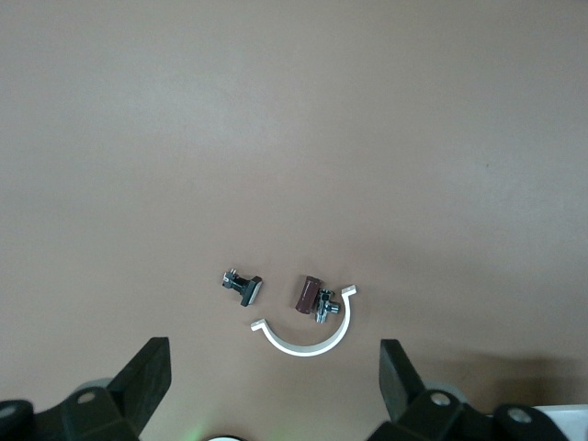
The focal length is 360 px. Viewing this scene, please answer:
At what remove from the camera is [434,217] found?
2.010 feet

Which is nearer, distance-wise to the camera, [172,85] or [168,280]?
[172,85]

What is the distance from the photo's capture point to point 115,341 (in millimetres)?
668

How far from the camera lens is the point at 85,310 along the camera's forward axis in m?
0.66

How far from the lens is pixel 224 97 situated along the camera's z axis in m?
0.60

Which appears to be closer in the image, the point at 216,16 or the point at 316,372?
the point at 216,16

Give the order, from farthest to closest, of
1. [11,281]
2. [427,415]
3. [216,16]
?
1. [11,281]
2. [216,16]
3. [427,415]

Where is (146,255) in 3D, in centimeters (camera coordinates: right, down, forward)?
(-27.2, 5.7, 64.2)

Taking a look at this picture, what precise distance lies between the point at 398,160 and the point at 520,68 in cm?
24.2

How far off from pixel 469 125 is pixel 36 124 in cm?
74.2

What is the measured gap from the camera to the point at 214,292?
0.65 m

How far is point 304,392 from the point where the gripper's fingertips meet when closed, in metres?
0.57

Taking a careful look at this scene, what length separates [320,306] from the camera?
2.041ft

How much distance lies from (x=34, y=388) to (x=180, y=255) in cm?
40.2

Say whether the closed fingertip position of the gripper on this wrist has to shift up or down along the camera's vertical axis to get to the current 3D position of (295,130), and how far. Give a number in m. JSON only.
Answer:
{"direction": "up", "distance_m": 0.220}

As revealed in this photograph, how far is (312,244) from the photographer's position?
62.8cm

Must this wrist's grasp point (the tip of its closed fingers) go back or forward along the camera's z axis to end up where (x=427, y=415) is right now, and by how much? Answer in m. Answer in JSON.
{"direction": "back", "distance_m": 0.066}

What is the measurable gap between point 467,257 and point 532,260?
114 mm

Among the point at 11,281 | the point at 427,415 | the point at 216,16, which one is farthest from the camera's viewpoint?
the point at 11,281

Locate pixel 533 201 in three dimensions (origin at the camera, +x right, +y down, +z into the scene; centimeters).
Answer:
(40.3, -3.9, 60.2)

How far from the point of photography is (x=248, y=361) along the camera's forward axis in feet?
2.18

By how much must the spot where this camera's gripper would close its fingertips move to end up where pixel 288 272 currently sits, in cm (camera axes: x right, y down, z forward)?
(-0.4, 2.3, 47.2)

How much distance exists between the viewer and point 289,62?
0.58 meters

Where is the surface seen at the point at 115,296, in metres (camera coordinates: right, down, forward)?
(-0.336, 0.133, 0.655)

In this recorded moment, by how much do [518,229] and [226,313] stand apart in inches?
21.12

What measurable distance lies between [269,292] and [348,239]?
17.1 cm

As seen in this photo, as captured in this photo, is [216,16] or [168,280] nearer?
[216,16]
